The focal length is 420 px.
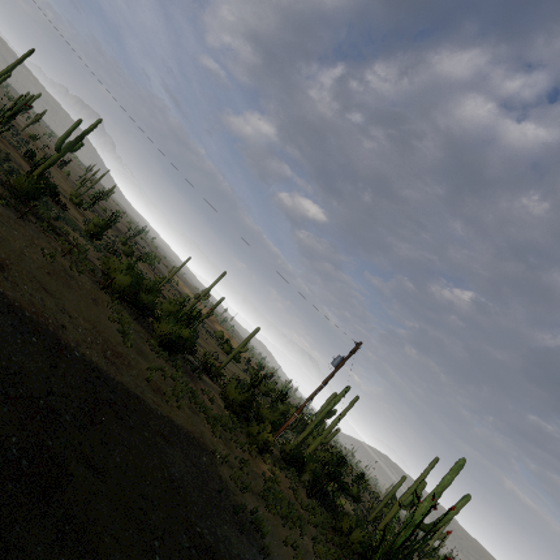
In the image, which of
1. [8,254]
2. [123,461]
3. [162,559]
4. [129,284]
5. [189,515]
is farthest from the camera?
[129,284]

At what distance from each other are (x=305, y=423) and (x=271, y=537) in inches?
1728

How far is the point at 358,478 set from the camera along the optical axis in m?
71.0

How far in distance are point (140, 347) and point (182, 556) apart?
1112 centimetres

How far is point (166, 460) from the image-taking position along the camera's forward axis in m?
11.4

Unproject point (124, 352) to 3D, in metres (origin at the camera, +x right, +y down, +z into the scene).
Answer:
(-6.08, 2.68, 15.98)

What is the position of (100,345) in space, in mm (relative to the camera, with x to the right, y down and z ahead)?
(-6229, 2176, 14176)

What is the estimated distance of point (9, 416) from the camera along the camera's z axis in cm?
677

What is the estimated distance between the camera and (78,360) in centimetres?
1121

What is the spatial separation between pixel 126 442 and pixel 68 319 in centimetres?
497

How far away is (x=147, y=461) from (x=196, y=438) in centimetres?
561

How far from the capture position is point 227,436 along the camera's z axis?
66.6 ft

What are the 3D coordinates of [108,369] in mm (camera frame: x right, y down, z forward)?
(-5389, 2684, 12919)

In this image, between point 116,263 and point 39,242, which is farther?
point 116,263

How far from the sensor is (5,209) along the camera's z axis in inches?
651

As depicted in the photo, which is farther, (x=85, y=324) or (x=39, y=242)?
(x=39, y=242)

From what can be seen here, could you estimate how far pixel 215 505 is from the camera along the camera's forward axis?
1243 centimetres

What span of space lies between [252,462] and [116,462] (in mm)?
12644

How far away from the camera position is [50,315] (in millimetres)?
11747

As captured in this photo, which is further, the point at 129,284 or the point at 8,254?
the point at 129,284

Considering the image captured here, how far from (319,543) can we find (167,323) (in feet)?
39.0

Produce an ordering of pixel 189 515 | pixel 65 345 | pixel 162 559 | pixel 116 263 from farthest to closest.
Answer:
pixel 116 263
pixel 65 345
pixel 189 515
pixel 162 559

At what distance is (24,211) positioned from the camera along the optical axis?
18.3 m
